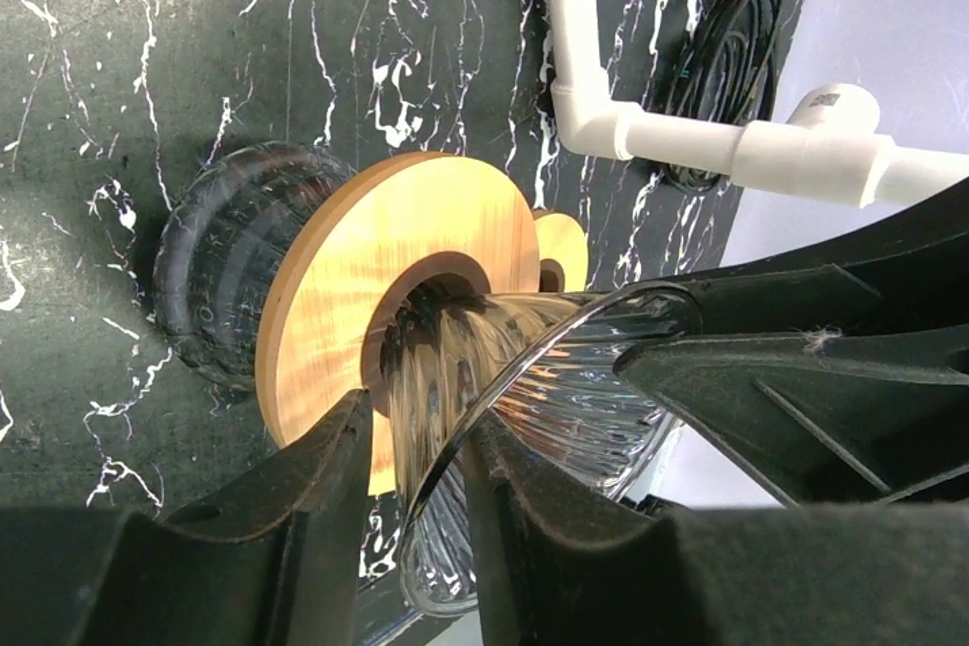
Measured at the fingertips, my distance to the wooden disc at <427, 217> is 5.8 cm.
